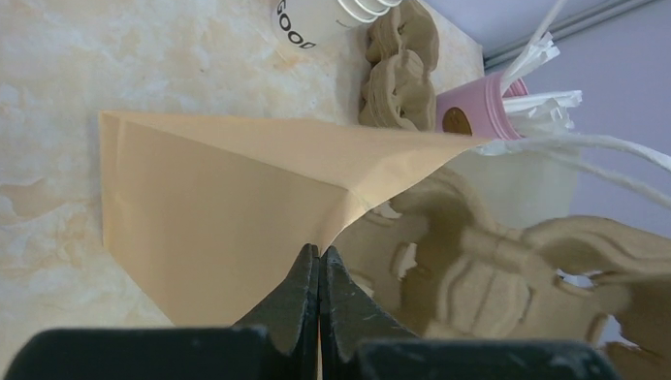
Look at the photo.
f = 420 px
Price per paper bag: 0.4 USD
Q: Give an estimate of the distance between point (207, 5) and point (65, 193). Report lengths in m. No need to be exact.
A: 0.25
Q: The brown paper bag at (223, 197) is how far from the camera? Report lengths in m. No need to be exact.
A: 0.19
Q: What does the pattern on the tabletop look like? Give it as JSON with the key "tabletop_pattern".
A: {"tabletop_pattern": "marbled"}
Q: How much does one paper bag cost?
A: One paper bag costs 0.4 USD.
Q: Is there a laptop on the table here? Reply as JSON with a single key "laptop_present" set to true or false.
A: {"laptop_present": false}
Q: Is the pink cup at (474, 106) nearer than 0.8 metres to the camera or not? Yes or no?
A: yes
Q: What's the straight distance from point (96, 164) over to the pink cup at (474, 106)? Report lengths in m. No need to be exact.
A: 0.47
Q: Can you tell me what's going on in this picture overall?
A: A dark two-fingered gripper is reaching toward a brown paper bag with a pale twisted handle, over a light, mottled surface. Around it are brown molded cup carriers, some stacked white cups, and a pink container holding wrapped white items. A plain lavender-grey surface fills the upper right.
